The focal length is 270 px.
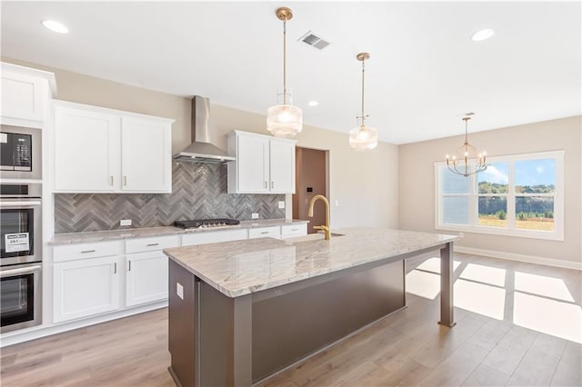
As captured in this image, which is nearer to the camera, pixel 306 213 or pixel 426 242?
pixel 426 242

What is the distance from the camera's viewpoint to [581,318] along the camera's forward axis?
2.93 meters

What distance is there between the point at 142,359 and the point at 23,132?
7.36 ft

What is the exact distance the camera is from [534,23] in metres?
2.23

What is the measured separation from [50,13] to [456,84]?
4155 millimetres

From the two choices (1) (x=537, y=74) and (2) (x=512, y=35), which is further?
(1) (x=537, y=74)

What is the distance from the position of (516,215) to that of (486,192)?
71cm

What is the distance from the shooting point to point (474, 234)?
611 cm

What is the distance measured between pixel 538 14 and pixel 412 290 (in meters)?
3.22

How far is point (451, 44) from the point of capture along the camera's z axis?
8.38 ft

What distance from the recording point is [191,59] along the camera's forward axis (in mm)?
2840

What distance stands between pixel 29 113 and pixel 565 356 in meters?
5.04

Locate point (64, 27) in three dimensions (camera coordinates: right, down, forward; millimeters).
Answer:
(-1906, -1394, 2307)

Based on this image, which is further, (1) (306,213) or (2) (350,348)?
(1) (306,213)

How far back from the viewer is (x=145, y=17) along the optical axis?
7.09ft

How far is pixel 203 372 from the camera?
166 centimetres

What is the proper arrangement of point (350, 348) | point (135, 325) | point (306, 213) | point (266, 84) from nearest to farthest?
1. point (350, 348)
2. point (135, 325)
3. point (266, 84)
4. point (306, 213)

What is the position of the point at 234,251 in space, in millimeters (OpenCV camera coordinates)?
(-424, 430, 2047)

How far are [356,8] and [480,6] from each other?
3.02 feet

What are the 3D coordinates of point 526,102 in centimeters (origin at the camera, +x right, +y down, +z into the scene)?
(352, -136, 409)

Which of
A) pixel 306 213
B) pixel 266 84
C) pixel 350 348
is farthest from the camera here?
pixel 306 213

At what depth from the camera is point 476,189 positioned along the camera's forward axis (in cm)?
614

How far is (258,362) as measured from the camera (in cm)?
196
